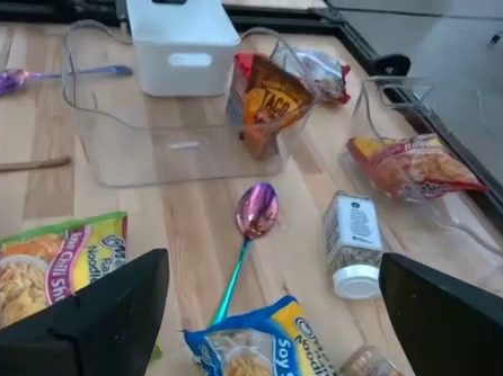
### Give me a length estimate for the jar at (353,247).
approximately 4.3 inches

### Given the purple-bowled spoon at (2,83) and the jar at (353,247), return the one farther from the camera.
the purple-bowled spoon

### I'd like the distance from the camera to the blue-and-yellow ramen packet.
approximately 10.0 inches

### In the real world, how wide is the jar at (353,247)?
approximately 2.0 inches

